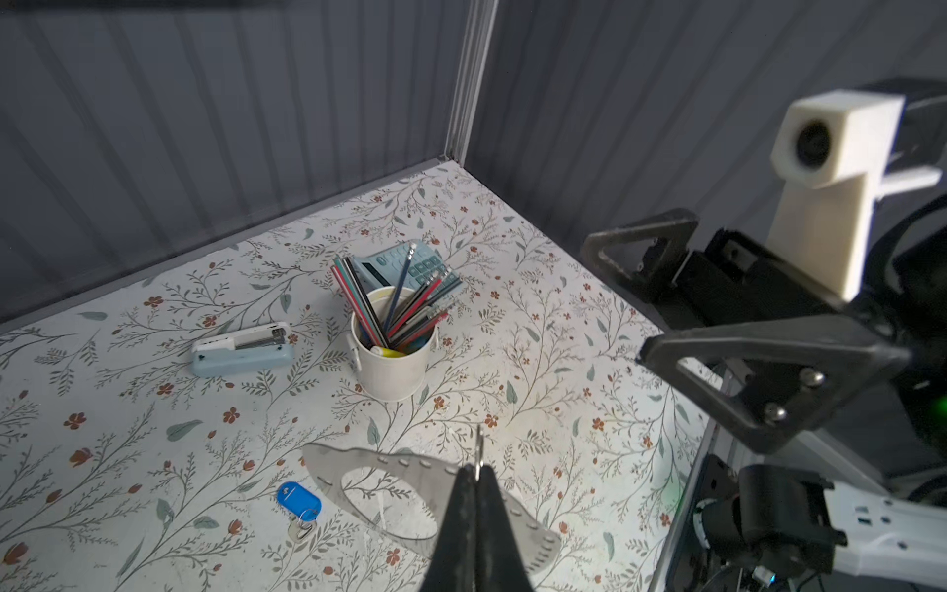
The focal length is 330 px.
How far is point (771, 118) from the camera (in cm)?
44.5
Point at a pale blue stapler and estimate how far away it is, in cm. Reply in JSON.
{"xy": [248, 350], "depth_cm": 40.3}
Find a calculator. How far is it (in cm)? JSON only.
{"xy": [380, 268], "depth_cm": 52.5}
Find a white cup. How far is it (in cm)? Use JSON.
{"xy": [389, 377], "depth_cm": 37.9}
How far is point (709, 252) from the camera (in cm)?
22.8
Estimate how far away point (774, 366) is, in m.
0.151
